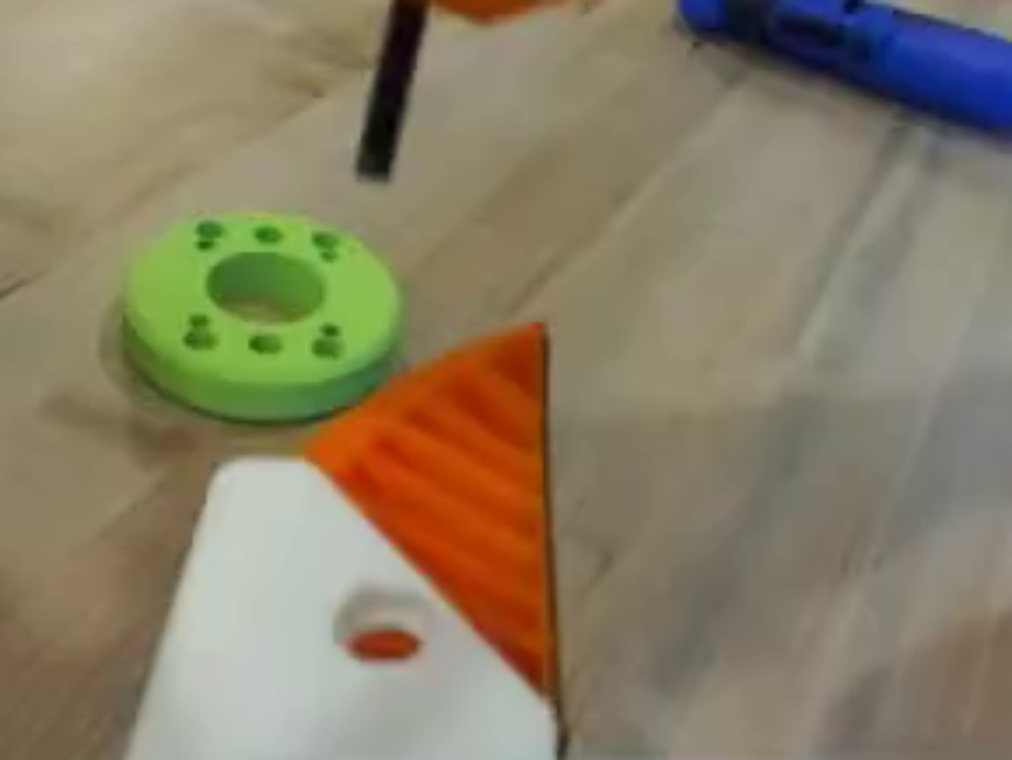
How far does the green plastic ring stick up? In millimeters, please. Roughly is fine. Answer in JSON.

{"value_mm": 21}

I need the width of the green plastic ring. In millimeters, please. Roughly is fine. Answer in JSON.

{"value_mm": 84}

